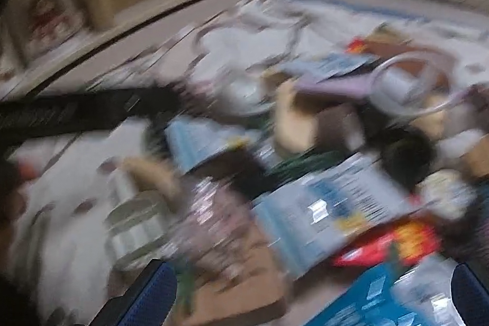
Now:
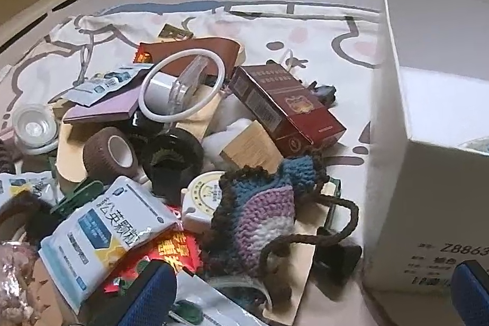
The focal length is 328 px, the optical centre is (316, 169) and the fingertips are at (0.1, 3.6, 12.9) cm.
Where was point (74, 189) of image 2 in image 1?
[298, 156]
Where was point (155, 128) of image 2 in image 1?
[383, 120]
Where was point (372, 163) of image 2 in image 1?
out of view
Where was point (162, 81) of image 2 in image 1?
[401, 78]
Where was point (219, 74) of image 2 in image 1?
[451, 84]
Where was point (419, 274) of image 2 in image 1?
out of view
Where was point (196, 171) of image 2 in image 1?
[430, 167]
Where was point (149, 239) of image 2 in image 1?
[392, 220]
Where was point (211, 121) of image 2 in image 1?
[442, 126]
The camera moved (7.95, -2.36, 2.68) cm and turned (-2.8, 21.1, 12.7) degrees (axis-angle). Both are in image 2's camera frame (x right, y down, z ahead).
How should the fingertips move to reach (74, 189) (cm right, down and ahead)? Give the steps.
In image 1: (298, 156)
Lens distortion: too large to triangulate
Estimated depth ≈ 20.0 cm
Right of the camera ≈ -18.4 cm
Down from the camera ≈ 1.5 cm
From the fingertips = (right, down, depth) - fingertips = (-18.4, 1.5, 20.0) - (0.1, 3.6, 12.9) = (-18.5, -2.1, 7.1) cm
Between the fingers? no
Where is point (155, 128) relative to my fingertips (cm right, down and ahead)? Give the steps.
In image 1: (383, 120)
Lens distortion: too large to triangulate
Estimated depth ≈ 24.3 cm
Right of the camera ≈ -13.1 cm
Down from the camera ≈ -3.3 cm
From the fingertips = (right, down, depth) - fingertips = (-13.1, -3.3, 24.3) - (0.1, 3.6, 12.9) = (-13.2, -6.9, 11.4) cm
Between the fingers? no
